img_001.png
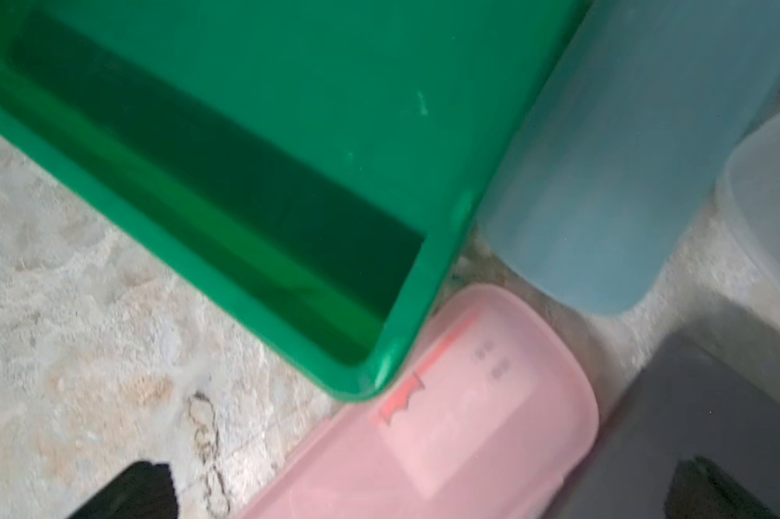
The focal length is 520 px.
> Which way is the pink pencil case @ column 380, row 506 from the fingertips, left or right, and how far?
Roughly 0.4 inches left for the pink pencil case @ column 380, row 506.
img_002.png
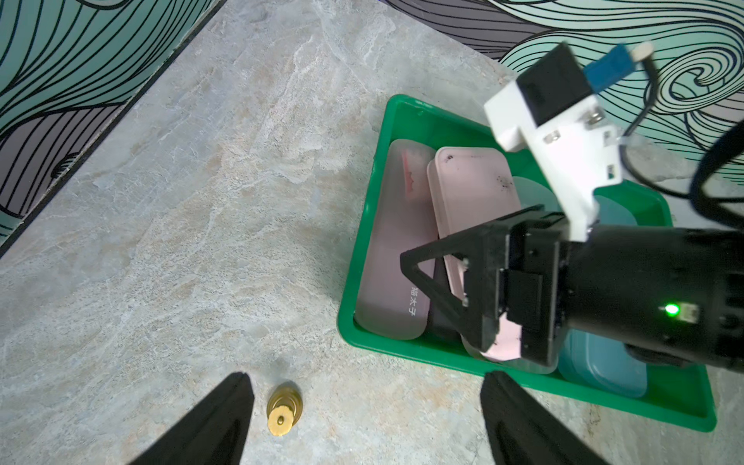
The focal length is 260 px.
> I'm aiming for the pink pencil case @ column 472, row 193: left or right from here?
Right.
